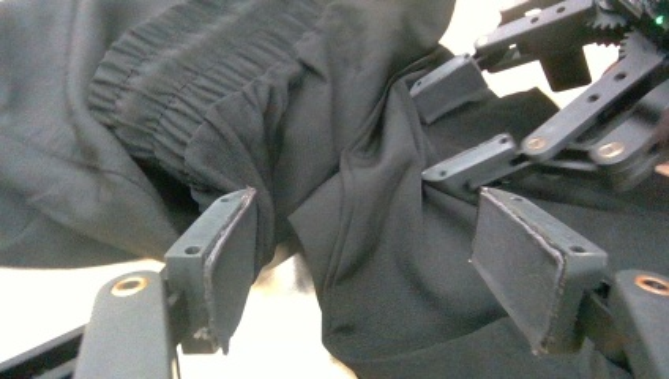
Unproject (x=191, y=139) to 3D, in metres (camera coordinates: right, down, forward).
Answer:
(-0.052, -0.018, 0.123)

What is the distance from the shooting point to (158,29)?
6.18 inches

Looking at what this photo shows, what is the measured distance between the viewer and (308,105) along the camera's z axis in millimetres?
154

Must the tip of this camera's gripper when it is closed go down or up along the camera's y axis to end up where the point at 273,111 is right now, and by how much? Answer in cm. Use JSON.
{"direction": "up", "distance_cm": 4.0}

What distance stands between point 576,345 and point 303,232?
0.10 m

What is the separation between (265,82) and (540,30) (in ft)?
0.43

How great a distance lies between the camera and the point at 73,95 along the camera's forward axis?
0.481 feet

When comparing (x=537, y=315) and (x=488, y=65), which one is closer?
(x=537, y=315)

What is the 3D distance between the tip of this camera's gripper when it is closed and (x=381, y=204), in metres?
0.04

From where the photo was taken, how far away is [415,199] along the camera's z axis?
15.6 cm

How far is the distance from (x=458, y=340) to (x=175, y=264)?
120 mm

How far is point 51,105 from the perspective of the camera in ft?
0.50

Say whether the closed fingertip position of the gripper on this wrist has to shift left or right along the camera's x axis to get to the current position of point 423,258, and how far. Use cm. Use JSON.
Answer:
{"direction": "right", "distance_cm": 3.1}

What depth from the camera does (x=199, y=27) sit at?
161 mm

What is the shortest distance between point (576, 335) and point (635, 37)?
125 mm

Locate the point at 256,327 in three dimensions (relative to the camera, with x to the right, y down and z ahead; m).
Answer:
(-0.035, 0.061, 0.150)

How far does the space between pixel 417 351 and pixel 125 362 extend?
0.12 m

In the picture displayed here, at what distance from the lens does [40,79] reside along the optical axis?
159mm

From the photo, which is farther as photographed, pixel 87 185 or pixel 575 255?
pixel 87 185

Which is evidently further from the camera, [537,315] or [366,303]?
[366,303]

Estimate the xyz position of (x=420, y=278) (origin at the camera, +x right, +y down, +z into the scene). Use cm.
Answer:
(3.7, 3.8, 14.8)

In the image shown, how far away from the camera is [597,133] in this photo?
0.426 feet

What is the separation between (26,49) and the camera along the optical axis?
16.4 cm

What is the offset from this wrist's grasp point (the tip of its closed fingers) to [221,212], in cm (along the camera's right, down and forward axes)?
(-3.8, -0.2, -2.6)

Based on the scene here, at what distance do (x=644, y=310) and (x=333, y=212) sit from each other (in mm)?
102
